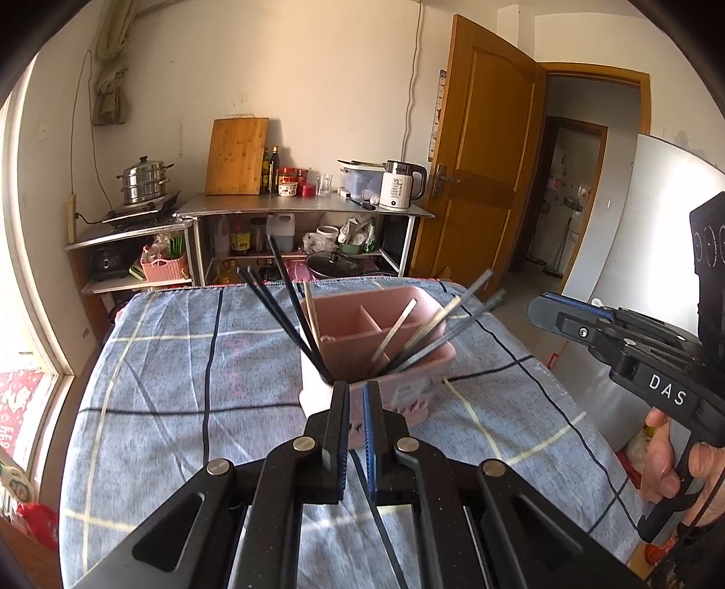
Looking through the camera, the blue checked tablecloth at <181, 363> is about 34.0 cm away.
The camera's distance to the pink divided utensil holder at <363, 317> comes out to 30.1 cm.
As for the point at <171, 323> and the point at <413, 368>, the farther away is the point at <171, 323>.
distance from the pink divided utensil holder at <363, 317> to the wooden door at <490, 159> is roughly 152.8 cm
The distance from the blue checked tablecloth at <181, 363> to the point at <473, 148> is 158.8 cm.
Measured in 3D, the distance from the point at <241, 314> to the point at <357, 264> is 101.0 cm.
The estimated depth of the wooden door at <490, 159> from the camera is 128.1 cm.
